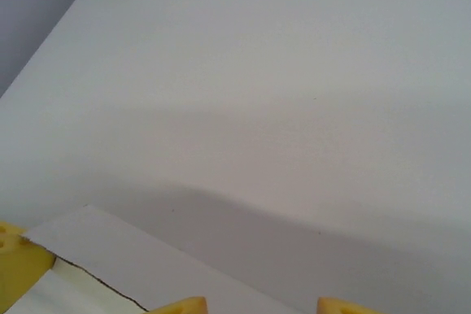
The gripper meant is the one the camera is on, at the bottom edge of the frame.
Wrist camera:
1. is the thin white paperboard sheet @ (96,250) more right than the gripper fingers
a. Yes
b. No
b.
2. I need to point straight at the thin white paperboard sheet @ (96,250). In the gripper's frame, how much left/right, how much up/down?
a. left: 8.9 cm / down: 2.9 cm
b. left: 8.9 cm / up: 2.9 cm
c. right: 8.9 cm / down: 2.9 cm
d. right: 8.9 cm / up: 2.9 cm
a.
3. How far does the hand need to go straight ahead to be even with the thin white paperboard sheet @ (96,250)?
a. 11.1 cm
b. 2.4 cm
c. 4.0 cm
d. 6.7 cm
d.
